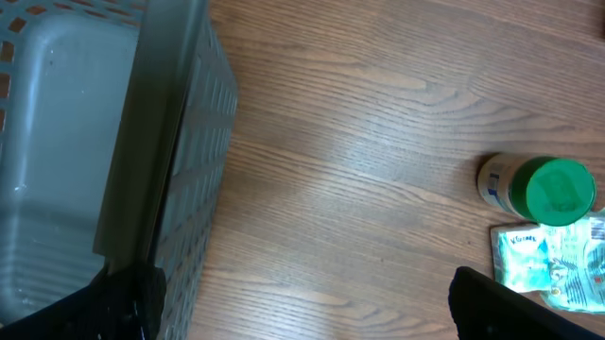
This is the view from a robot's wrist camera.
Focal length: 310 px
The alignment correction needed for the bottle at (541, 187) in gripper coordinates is 22.3cm to the right and 6.8cm down.
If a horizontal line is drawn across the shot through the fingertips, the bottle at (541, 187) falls above it.
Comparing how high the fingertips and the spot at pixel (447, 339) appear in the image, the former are higher.
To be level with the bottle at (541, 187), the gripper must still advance 17.9cm.
